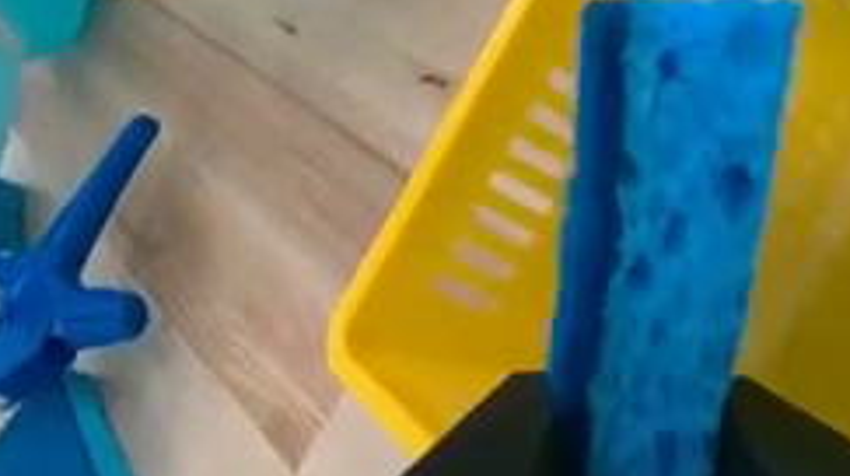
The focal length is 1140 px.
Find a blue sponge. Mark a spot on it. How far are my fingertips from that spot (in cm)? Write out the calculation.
Where the fingertips would meet: at (635, 420), depth ≈ 10.9 cm
Blue sponge: at (683, 57), depth ≈ 9.2 cm
Ahead = object depth - fingertip depth = 9.2 - 10.9 = -1.7 cm
Right of the fingertips ≈ 0.2 cm
Down from the fingertips ≈ -3.2 cm
Total distance = sqrt(ahead^2 + right^2 + down^2) = sqrt((-1.7)^2 + 0.2^2 + (-3.2)^2) = 3.6 cm
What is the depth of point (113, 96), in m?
0.414
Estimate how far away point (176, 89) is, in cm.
38.6
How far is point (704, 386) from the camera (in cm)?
9.4
